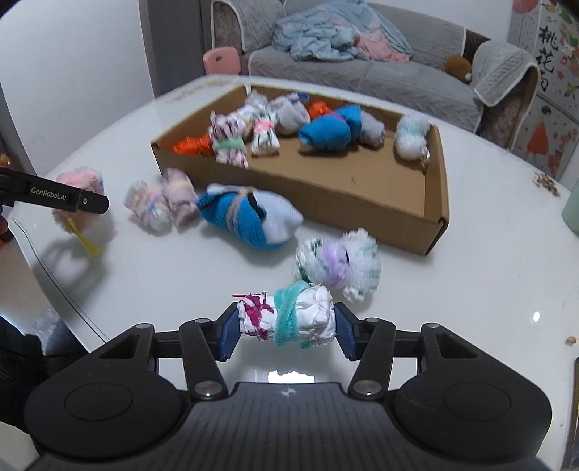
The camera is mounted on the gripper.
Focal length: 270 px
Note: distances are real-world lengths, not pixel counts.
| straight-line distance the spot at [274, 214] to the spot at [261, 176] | 5 centimeters |
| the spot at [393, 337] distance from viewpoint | 8 centimeters |
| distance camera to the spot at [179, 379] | 16 centimeters |
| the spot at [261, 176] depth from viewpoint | 23 centimeters |
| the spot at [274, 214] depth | 20 centimeters |
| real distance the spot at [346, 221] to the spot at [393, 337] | 16 centimeters |
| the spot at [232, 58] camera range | 102 centimeters |
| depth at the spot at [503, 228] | 25 centimeters |
